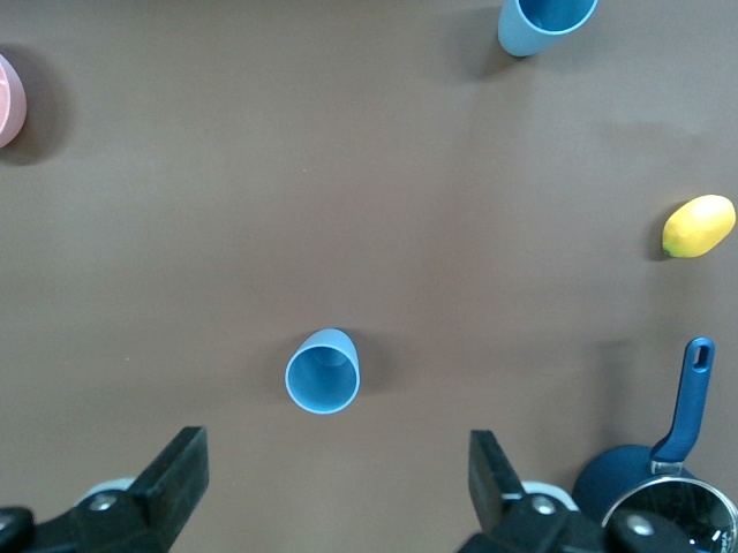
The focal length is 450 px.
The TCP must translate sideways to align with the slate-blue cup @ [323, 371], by 46 millimeters left.
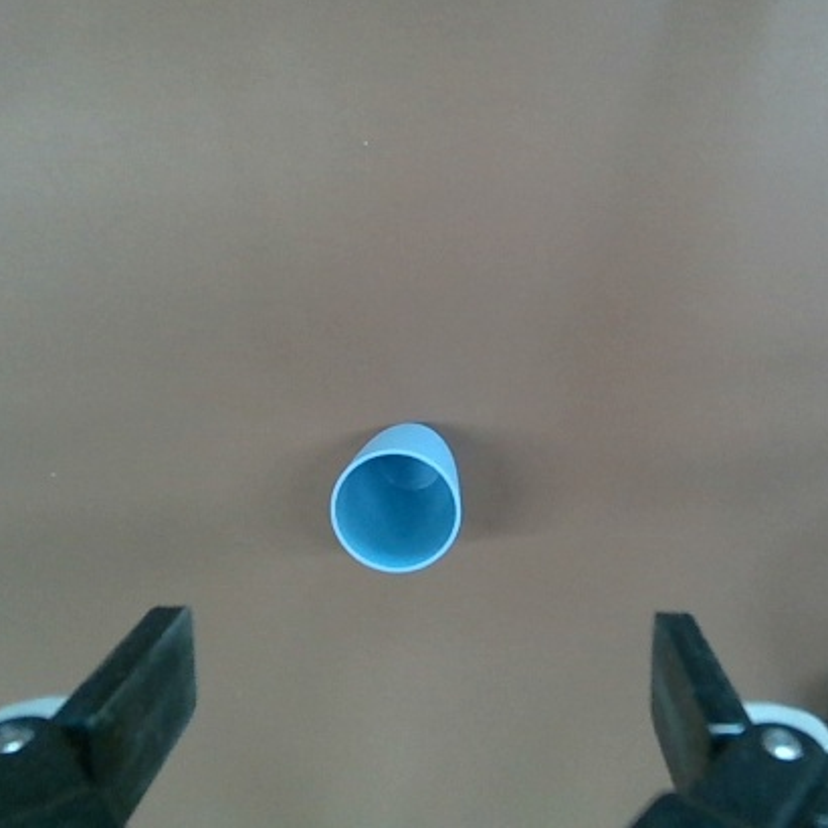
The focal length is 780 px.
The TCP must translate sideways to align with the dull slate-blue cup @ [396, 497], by 45 millimeters left.
